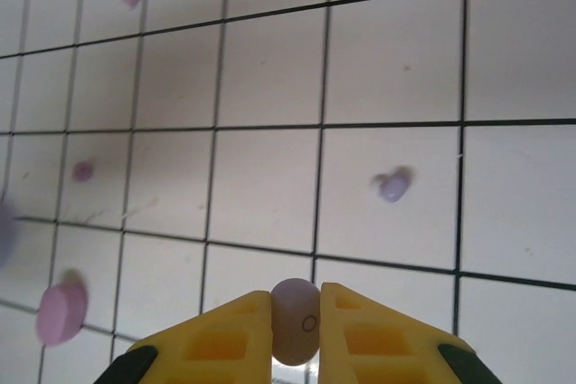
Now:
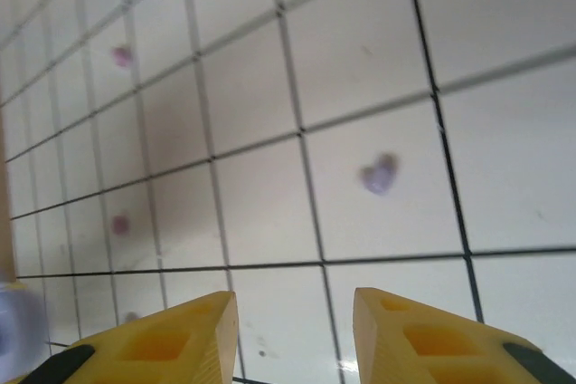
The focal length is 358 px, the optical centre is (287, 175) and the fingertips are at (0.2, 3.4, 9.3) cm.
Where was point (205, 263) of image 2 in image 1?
[180, 232]
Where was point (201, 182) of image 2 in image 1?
[196, 149]
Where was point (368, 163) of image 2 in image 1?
[384, 171]
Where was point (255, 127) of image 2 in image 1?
[272, 108]
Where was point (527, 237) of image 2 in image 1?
[514, 268]
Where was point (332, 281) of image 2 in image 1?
[318, 274]
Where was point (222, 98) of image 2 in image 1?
[243, 70]
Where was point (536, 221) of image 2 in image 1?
[525, 256]
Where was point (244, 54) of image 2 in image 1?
[278, 33]
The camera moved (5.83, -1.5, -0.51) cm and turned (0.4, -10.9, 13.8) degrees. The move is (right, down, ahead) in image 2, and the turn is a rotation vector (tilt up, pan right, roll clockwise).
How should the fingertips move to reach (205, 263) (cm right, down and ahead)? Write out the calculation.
In image 1: (180, 232)
Lens distortion: small
With the camera's turn undone = (180, 232) rotated by (-0.4, 10.9, -13.8) degrees = (266, 248)
Shift in x = 266 - 205 = 61 px
Pixels from centre = 266 - 287 = -21 px
Depth = (focal length * move right - pixels from centre * move ahead) / shift = (358 * 5.83 - (-21) * (-0.51)) / 61 = (2087.14 - 10.71) / 61 = 2076.43 / 61 = 34.0 cm
Right of the camera = (x - centre x) * depth / focal length = (205 - 287) * 34.0 / 358 = -7.8 cm
Down from the camera = (y - centre y) * depth / focal length = (263 - 175) * 34.0 / 358 = 8.4 cm
Offset = (right, down, depth) - fingertips = (-7.8, 8.4, 34.0) - (0.2, 3.4, 9.3) = (-8.0, 5.0, 24.7) cm
Between the fingers? no
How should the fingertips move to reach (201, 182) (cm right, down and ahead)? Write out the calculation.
In image 1: (196, 149)
Lens distortion: small
With the camera's turn undone = (196, 149) rotated by (-0.4, 10.9, -13.8) degrees = (262, 166)
Shift in x = 262 - 201 = 61 px
Pixels from centre = 262 - 287 = -25 px
Depth = (focal length * move right - pixels from centre * move ahead) / shift = (358 * 5.83 - (-25) * (-0.51)) / 61 = (2087.14 - 12.75) / 61 = 2074.39 / 61 = 34.0 cm
Right of the camera = (x - centre x) * depth / focal length = (201 - 287) * 34.0 / 358 = -8.2 cm
Down from the camera = (y - centre y) * depth / focal length = (182 - 175) * 34.0 / 358 = 0.7 cm
Offset = (right, down, depth) - fingertips = (-8.2, 0.7, 34.0) - (0.2, 3.4, 9.3) = (-8.4, -2.7, 24.7) cm
Between the fingers? no
